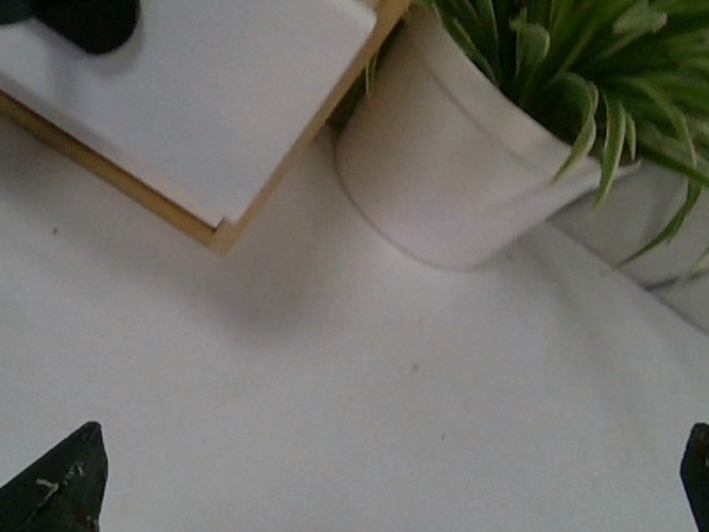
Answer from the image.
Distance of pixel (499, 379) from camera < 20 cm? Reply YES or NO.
NO
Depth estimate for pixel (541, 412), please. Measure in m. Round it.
0.46 m
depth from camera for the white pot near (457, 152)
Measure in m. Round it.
0.42 m
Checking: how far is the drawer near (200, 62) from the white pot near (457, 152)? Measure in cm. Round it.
25 cm
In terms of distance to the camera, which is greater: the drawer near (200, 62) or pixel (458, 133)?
pixel (458, 133)
